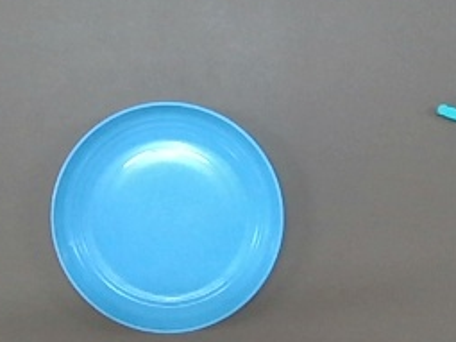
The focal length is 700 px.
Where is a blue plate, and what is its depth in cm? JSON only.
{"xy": [168, 215], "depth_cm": 60.7}
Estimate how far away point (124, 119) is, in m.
0.585
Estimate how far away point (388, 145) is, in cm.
61.2
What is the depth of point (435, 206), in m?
0.619
